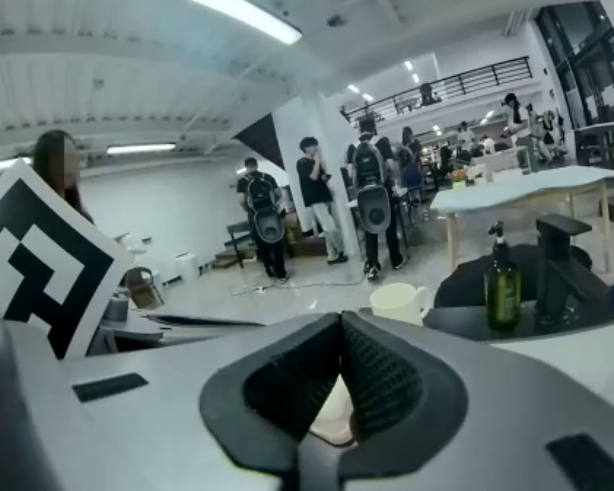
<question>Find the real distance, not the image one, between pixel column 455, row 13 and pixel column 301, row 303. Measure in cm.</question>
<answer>Approximately 393.5 centimeters.</answer>
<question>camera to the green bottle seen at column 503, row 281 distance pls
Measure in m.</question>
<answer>Roughly 0.283 meters.</answer>
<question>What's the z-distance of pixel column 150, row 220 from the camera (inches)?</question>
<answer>The depth is 180.6 inches.</answer>
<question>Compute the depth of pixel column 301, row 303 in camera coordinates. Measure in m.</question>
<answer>It's roughly 2.476 meters from the lens.</answer>
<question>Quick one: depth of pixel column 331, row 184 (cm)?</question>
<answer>About 321.6 centimeters.</answer>
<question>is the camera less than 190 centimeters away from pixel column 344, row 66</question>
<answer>No</answer>
